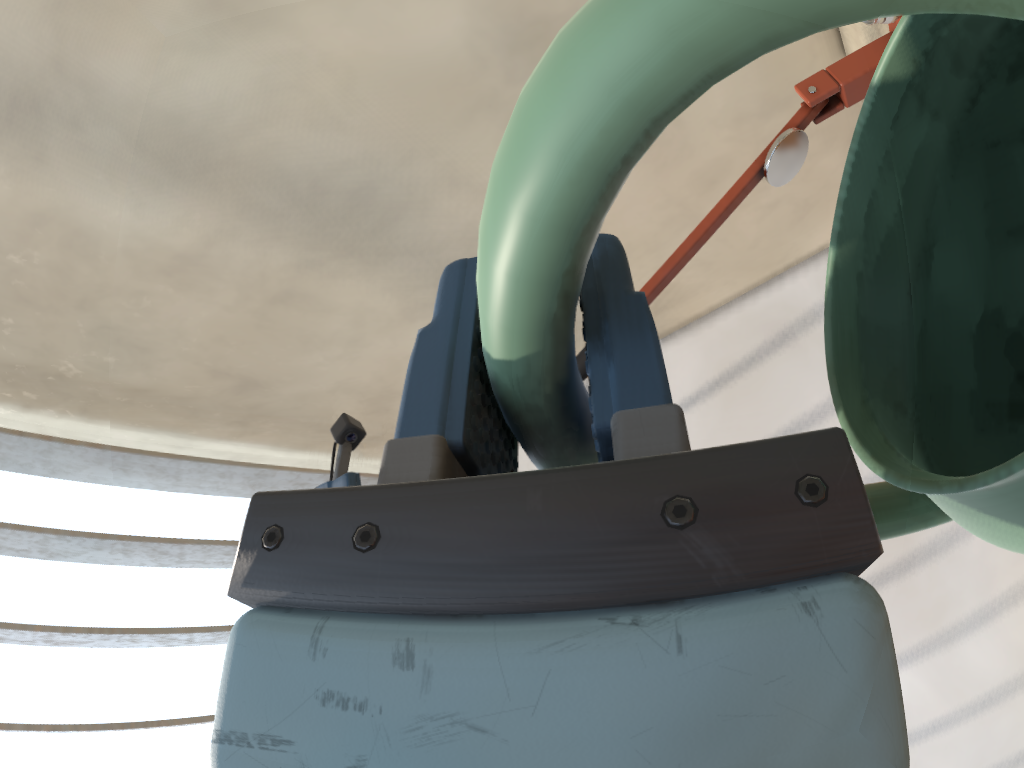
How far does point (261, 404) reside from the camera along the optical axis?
3.939 feet

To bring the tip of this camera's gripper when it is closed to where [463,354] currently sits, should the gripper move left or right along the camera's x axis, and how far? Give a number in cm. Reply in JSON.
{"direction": "left", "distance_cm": 1.8}

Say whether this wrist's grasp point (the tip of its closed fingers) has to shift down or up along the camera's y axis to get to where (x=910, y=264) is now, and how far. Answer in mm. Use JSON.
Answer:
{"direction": "up", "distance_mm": 23}

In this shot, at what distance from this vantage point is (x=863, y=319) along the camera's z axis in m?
0.13

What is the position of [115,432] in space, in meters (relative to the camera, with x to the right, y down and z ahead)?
(-1.100, 0.135, 1.124)

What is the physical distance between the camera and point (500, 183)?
6.7cm

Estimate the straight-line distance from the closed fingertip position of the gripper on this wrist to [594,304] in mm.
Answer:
33

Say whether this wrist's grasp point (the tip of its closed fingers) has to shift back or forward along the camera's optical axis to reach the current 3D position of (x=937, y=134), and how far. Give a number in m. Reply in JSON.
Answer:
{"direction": "back", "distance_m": 0.020}

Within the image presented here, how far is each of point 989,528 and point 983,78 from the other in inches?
5.51

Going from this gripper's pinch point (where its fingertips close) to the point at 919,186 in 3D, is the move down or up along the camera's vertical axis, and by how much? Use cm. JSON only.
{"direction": "up", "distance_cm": 4.5}

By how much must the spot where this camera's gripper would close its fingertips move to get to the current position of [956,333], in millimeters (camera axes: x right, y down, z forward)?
(178, -1, 28)

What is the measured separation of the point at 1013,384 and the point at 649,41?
0.818ft

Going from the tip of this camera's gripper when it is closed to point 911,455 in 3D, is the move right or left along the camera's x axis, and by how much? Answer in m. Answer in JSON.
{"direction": "right", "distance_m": 0.125}

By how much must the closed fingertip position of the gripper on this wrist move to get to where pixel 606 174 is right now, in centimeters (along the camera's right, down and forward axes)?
(0.3, -0.6, -7.0)

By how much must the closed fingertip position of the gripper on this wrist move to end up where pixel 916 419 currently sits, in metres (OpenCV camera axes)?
(0.148, 0.034, 0.026)

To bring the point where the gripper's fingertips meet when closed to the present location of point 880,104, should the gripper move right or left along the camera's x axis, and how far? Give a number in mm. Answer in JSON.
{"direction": "right", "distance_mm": 85}

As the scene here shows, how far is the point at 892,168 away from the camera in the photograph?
0.11m

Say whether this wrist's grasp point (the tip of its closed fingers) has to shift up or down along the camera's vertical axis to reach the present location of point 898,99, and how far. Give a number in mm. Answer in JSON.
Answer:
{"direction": "up", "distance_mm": 52}

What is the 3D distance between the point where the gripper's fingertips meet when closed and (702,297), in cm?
120.9

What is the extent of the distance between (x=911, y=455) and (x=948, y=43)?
126mm
